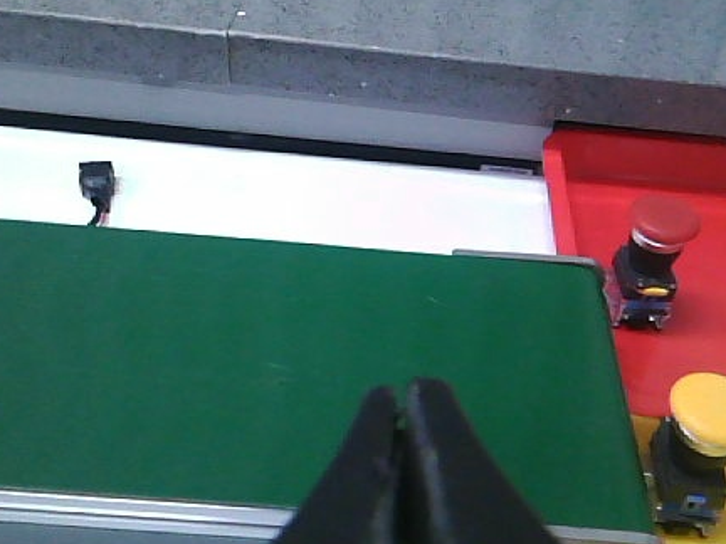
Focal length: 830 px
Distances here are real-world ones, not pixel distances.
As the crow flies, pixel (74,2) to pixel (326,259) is 275 millimeters.
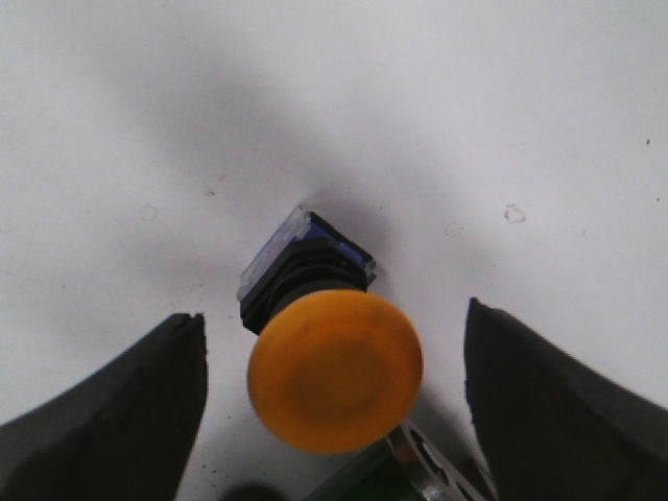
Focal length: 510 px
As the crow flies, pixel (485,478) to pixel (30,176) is 199 millimeters.
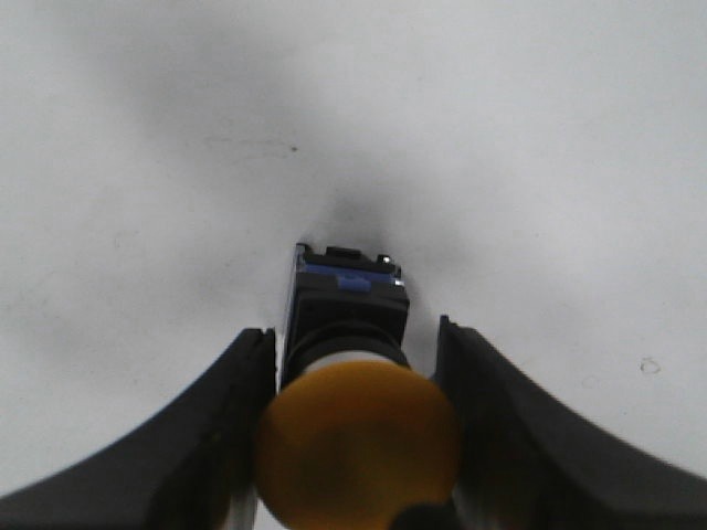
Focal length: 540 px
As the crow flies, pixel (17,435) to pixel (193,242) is 82 millimeters.
